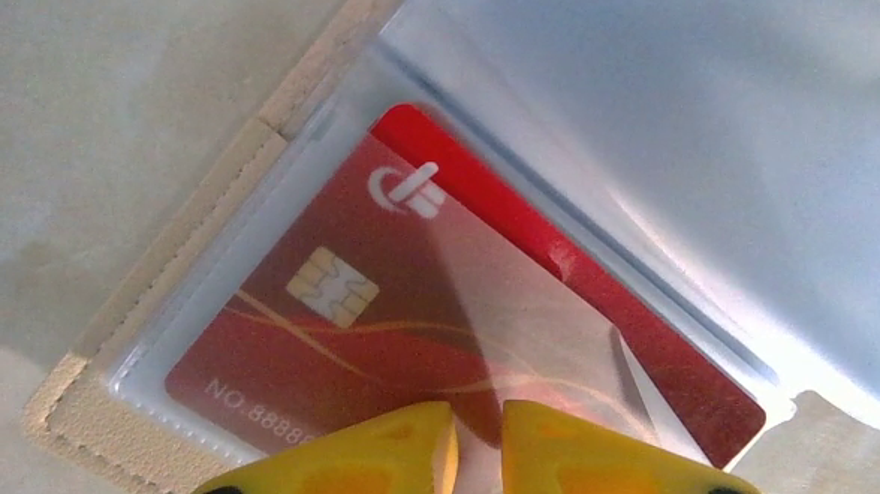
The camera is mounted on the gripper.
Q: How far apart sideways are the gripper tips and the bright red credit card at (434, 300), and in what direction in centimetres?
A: left by 0.6 cm
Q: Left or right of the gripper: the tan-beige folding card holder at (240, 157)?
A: left
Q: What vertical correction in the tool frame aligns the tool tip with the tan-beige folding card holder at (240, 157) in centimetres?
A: up by 4.2 cm
